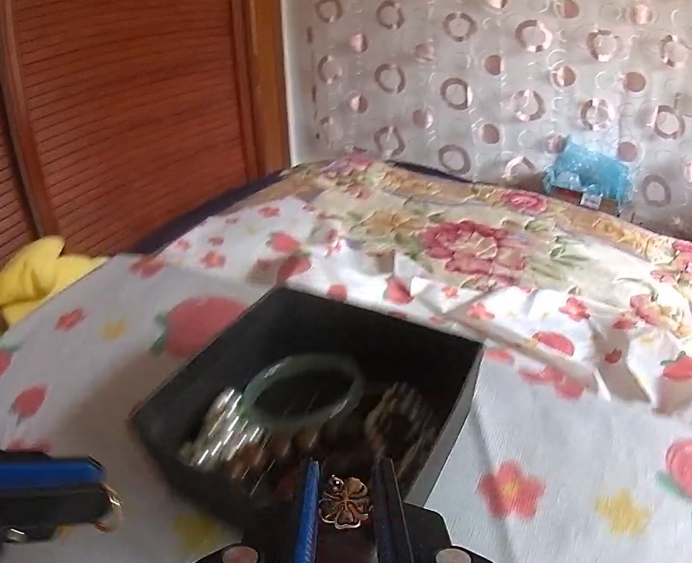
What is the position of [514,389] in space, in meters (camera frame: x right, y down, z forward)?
(0.107, 0.065, 0.260)

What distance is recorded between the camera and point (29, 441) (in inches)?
9.14

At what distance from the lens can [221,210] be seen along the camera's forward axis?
3.592 ft

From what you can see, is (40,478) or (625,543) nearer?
(40,478)

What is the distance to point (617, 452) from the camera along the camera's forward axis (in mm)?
212

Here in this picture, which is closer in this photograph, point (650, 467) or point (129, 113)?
point (650, 467)

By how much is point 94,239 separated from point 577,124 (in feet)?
6.025

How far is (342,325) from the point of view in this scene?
0.253 m

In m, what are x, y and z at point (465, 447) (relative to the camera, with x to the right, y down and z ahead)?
(0.066, 0.089, 0.225)

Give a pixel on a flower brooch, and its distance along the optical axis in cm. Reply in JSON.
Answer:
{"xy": [346, 502], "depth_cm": 12.0}

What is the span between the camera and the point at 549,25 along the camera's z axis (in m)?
1.500

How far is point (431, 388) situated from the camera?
0.761 feet

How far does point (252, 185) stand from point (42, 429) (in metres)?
1.109

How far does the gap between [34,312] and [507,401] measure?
0.436 meters

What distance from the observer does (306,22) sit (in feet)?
6.478

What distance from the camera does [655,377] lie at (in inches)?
22.15

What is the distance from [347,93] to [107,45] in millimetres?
1448

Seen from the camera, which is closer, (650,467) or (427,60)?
(650,467)
